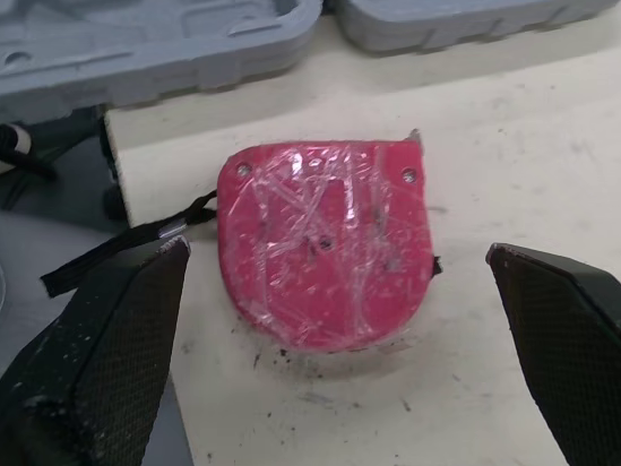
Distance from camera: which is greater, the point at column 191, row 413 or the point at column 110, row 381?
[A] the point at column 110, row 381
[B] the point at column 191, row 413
[B]
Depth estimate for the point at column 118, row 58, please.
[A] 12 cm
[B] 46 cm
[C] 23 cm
[A]
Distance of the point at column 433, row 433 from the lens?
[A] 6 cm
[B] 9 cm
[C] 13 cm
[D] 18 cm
[C]
